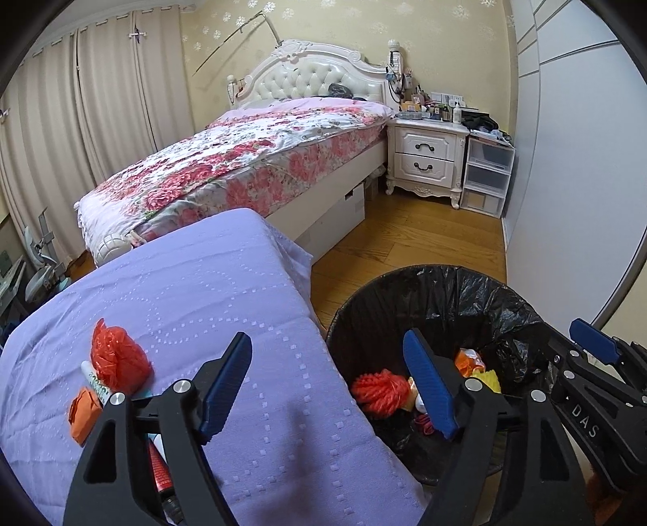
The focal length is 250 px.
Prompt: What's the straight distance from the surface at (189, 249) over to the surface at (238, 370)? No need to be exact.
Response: It comes to 24 cm.

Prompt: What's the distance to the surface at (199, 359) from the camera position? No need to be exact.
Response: Roughly 16 cm.

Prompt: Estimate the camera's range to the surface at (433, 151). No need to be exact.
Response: It's roughly 134 cm from the lens.

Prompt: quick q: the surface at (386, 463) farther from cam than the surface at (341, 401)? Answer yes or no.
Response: No.

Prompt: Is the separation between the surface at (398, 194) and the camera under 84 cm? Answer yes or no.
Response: No.

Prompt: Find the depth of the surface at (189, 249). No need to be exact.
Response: Around 28 cm.

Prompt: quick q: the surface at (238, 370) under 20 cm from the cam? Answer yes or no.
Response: Yes.

